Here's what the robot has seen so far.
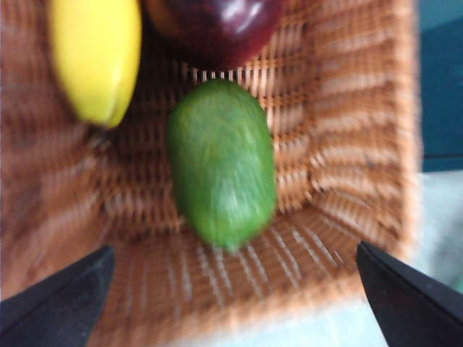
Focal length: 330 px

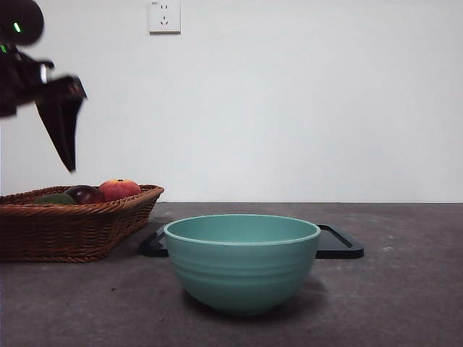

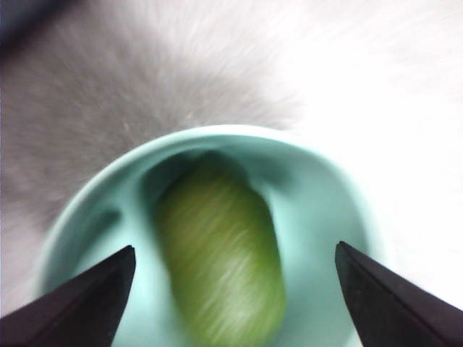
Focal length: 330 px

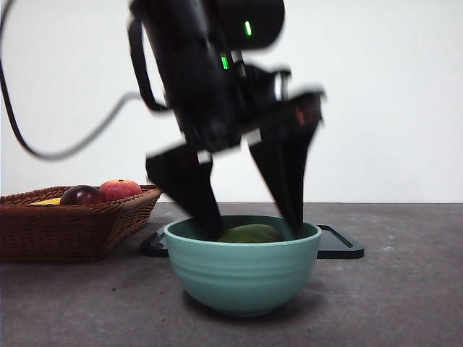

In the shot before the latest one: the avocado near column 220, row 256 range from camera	12 centimetres.
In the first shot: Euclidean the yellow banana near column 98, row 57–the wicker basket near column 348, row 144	14 centimetres.
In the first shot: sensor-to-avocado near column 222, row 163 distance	16 centimetres.
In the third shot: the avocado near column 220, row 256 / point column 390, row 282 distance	6 centimetres.
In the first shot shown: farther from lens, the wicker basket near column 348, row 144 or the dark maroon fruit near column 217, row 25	The wicker basket.
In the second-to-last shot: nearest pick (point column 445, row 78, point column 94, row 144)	Point column 94, row 144.
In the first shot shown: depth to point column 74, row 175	17 centimetres.
